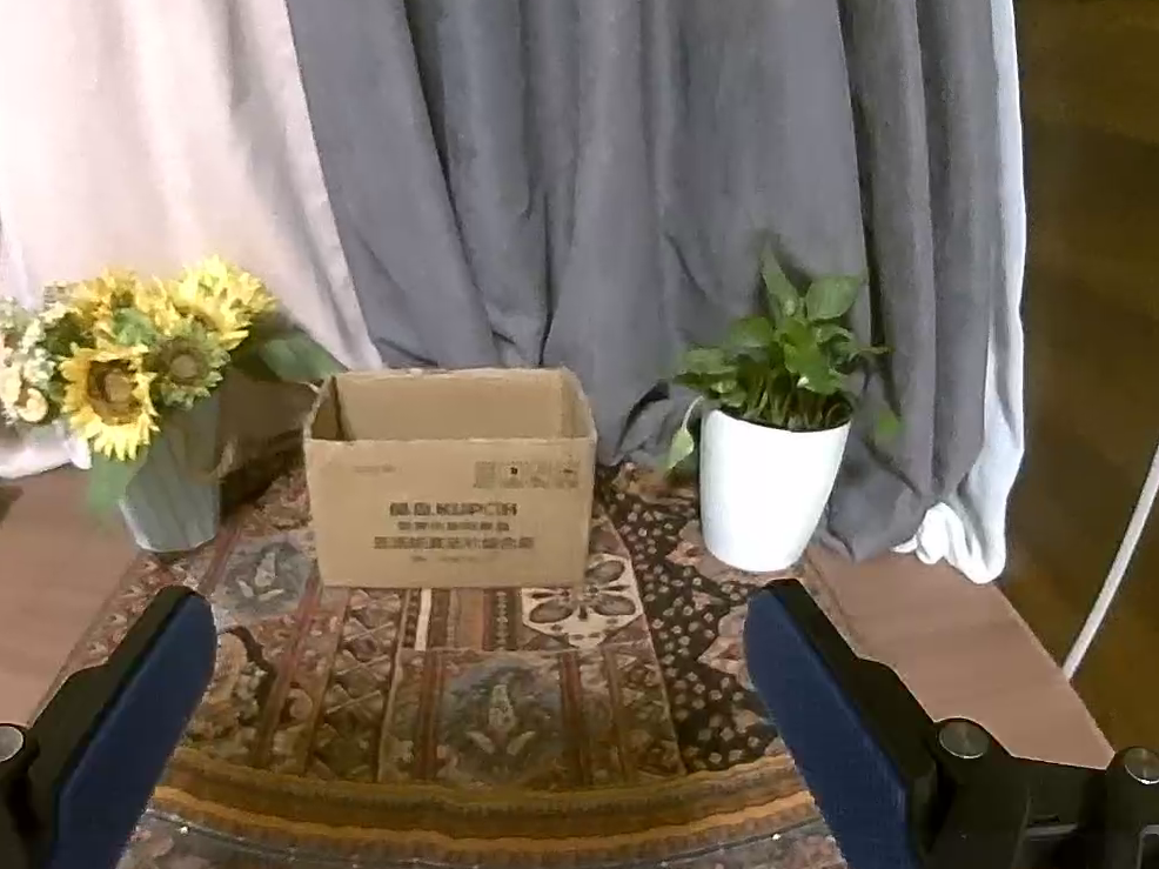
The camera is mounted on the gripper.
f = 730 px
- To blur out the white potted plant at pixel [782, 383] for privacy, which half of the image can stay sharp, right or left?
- left
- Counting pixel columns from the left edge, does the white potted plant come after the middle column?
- yes
